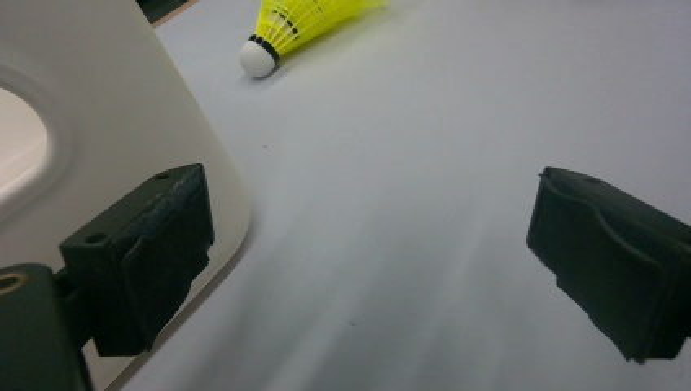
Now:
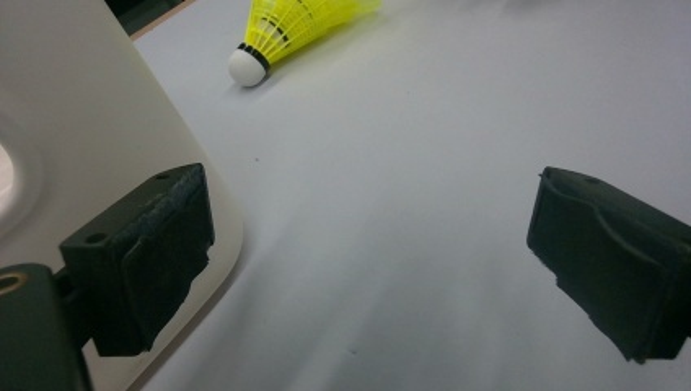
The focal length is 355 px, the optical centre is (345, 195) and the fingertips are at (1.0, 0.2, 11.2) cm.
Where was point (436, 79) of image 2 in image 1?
[440, 73]
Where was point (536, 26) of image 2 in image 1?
[541, 24]
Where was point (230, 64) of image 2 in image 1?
[241, 55]
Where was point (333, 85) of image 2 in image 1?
[340, 77]
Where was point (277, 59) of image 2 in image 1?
[287, 51]
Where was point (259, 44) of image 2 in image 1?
[270, 36]
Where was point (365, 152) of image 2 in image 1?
[370, 142]
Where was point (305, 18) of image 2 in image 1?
[314, 11]
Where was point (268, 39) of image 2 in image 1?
[278, 32]
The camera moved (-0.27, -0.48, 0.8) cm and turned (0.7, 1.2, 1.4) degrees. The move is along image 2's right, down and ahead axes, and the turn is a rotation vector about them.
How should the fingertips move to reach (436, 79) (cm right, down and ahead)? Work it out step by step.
Match in image 1: (440, 73)
Lens distortion: small
Without the rotation = (440, 73) rotated by (-0.7, -1.2, -1.4) degrees = (429, 76)
Shift in x = 429 - 436 = -7 px, too small to triangulate
Estimated depth ~ 21.6 cm
Right of the camera = (x - centre x) * depth / focal length = (436 - 345) * 21.6 / 355 = 5.5 cm
Down from the camera = (y - centre y) * depth / focal length = (79 - 195) * 21.6 / 355 = -7.1 cm
Offset = (right, down, depth) - fingertips = (5.5, -7.1, 21.6) - (1.0, 0.2, 11.2) = (4.5, -7.3, 10.4) cm
Between the fingers? no
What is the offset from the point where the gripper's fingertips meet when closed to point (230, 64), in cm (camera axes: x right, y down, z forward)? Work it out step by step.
Match in image 1: (241, 55)
Lens distortion: small
Without the rotation = (241, 55) rotated by (-0.7, -1.2, -1.4) degrees = (230, 62)
Shift in y = 62 - 64 = -2 px, too small to triangulate
Estimated depth ~ 25.5 cm
Right of the camera = (x - centre x) * depth / focal length = (230 - 345) * 25.5 / 355 = -8.3 cm
Down from the camera = (y - centre y) * depth / focal length = (64 - 195) * 25.5 / 355 = -9.4 cm
Offset = (right, down, depth) - fingertips = (-8.3, -9.4, 25.5) - (1.0, 0.2, 11.2) = (-9.3, -9.6, 14.3) cm
Between the fingers? no
